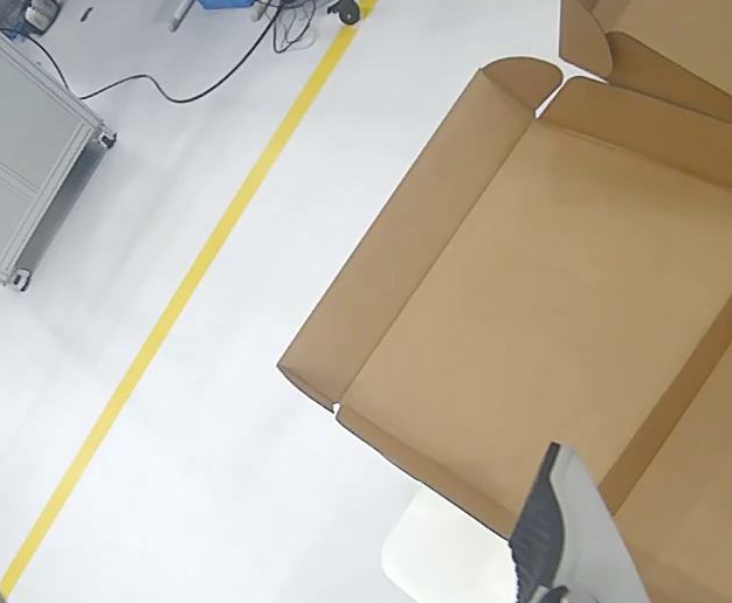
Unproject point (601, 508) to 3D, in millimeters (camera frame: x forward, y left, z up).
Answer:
(104, -43, -38)

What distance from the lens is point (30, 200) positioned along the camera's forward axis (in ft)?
8.209

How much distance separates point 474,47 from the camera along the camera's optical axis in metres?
1.789

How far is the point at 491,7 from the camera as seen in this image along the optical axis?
72.38 inches

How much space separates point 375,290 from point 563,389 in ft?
0.549

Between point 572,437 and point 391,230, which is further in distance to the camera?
point 391,230

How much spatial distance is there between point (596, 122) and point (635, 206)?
75 millimetres

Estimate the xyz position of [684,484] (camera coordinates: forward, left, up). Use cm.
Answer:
(44.9, -24.7, -14.0)

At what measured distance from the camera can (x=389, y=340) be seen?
49.2 cm

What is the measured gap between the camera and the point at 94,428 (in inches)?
72.00

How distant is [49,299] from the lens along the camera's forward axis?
2.409 meters

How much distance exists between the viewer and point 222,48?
8.410 feet

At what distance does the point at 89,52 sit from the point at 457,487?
3835 millimetres

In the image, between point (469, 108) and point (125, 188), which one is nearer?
point (469, 108)

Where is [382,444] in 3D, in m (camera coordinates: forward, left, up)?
(0.433, -0.014, -0.110)

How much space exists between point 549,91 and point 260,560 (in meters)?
1.188

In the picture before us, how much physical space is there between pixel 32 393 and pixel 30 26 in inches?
125.51

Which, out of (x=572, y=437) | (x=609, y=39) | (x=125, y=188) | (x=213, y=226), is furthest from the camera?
(x=125, y=188)

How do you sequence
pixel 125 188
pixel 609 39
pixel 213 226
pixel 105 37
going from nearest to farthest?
pixel 609 39 < pixel 213 226 < pixel 125 188 < pixel 105 37

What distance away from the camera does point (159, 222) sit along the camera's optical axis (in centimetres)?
221.3

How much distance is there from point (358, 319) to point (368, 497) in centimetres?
87.3

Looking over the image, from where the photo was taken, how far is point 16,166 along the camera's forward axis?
241.0cm

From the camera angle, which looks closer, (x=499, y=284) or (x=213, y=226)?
(x=499, y=284)
